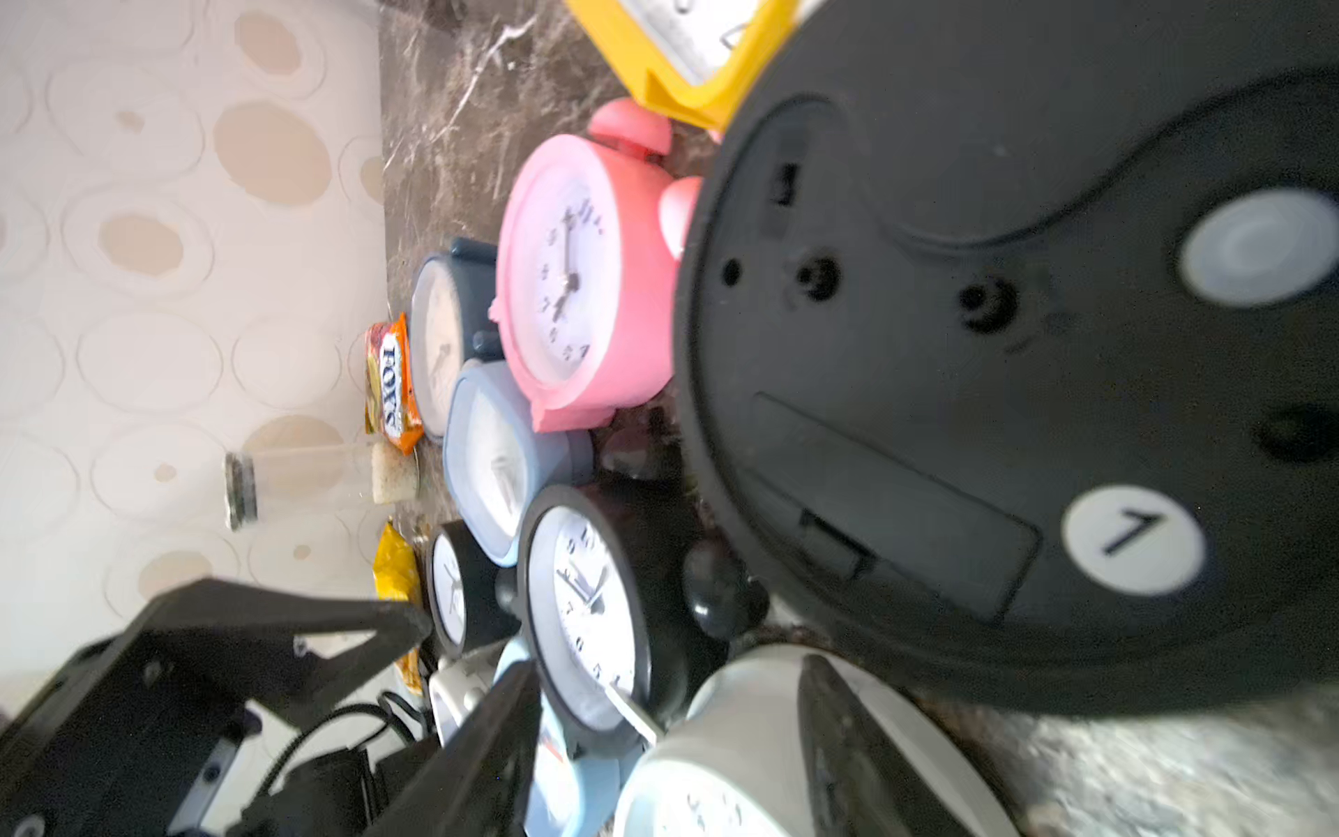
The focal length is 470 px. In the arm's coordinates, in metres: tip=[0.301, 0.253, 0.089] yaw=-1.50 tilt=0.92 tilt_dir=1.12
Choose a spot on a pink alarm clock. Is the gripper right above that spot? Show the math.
Pink alarm clock: at (588, 263)
Going straight down, the gripper lands at: (752, 637)
Offset right in the image ≈ -0.107 m
Offset up in the image ≈ 0.105 m
Image right, in the arm's axes = (cos(yaw), sin(yaw)) = (cos(-1.50), sin(-1.50)) = (0.071, -0.997)
Image up, in the arm's axes = (-sin(yaw), cos(yaw)) = (0.997, 0.071)
Move = offset right × image right + offset up × image up = -0.107 × (0.071, -0.997) + 0.105 × (0.997, 0.071) = (0.097, 0.114) m
Goal = tip + move = (0.301, 0.253) + (0.097, 0.114) = (0.398, 0.367) m
Length of the move = √(0.097² + 0.114²) = 0.150 m
Lined up (within 0.02 m)? 0.150 ≥ 0.02, so no
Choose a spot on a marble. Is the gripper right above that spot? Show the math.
Marble: at (495, 74)
Going straight down, the gripper lands at: (752, 637)
Offset right in the image ≈ -0.257 m
Offset up in the image ≈ 0.252 m
Image right, in the arm's axes = (cos(yaw), sin(yaw)) = (cos(-1.50), sin(-1.50)) = (0.071, -0.997)
Image up, in the arm's axes = (-sin(yaw), cos(yaw)) = (0.997, 0.071)
Move = offset right × image right + offset up × image up = -0.257 × (0.071, -0.997) + 0.252 × (0.997, 0.071) = (0.233, 0.274) m
Goal = tip + move = (0.301, 0.253) + (0.233, 0.274) = (0.534, 0.527) m
Length of the move = √(0.233² + 0.274²) = 0.360 m
Lined up (within 0.02 m)? 0.360 ≥ 0.02, so no
